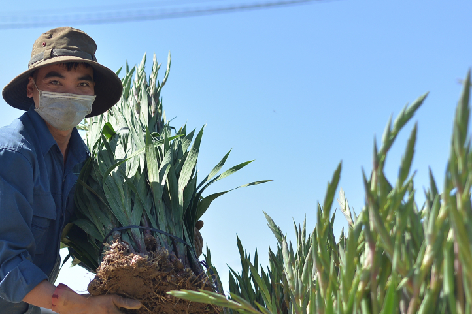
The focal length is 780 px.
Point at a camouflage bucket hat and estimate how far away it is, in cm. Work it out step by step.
Pixel: (65, 53)
Edges: (27, 66), (118, 77)
Span in pixels = sqrt((118 - 27)**2 + (77 - 66)**2) = 92 px
Physical span ~ 26.6 cm
Depth = focal length * physical span / span in pixels = 780 * 26.6 / 92 = 225.5 cm
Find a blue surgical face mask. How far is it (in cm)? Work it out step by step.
Pixel: (63, 108)
Edges: (38, 106), (91, 111)
Span in pixels = sqrt((91 - 38)**2 + (111 - 106)**2) = 53 px
Physical span ~ 15.4 cm
Depth = focal length * physical span / span in pixels = 780 * 15.4 / 53 = 226.6 cm
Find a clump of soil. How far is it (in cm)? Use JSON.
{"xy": [156, 307], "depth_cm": 200.7}
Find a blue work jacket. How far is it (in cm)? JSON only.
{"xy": [4, 228], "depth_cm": 197.2}
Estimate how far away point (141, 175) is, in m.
2.186
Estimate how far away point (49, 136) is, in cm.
221.6
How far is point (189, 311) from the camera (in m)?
2.016
